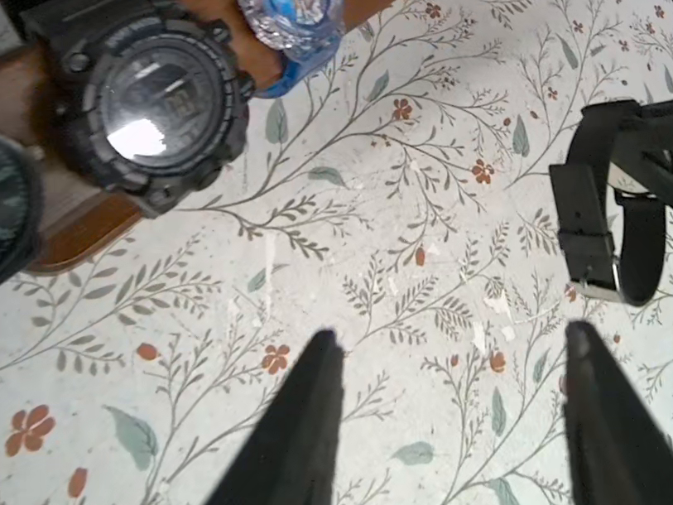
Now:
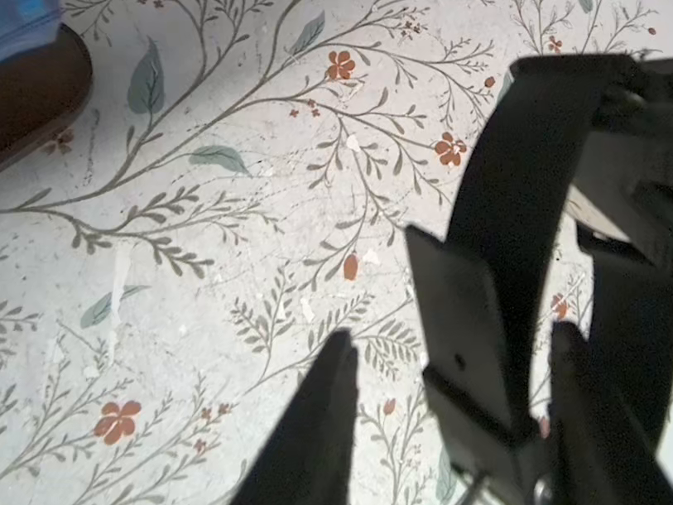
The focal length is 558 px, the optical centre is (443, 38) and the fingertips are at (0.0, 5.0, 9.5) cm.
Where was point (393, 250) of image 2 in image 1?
[448, 244]
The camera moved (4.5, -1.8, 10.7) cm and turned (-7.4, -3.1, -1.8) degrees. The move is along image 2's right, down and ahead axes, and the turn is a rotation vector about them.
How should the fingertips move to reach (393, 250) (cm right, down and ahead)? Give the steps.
Match in image 1: (448, 244)
Lens distortion: small
With the camera's turn undone = (448, 244) rotated by (7.4, 3.1, 1.8) degrees = (472, 166)
Disparity in y = 166 - 250 = -84 px
Pixels from centre = 166 - 38 = 128 px
Depth = (focal length · move down - pixels from centre · move ahead) / disparity = (558 · (-1.8) - 128 · 10.7) / (-84) = (-1004.4 - 1369.6) / (-84) = -2374 / (-84) = 28.3 cm
Right of the camera ≈ -2.5 cm
Down from the camera ≈ 10.0 cm
Offset = (right, down, depth) - fingertips = (-2.5, 10.0, 28.3) - (0.0, 5.0, 9.5) = (-2.5, 5.0, 18.8) cm
Between the fingers? no
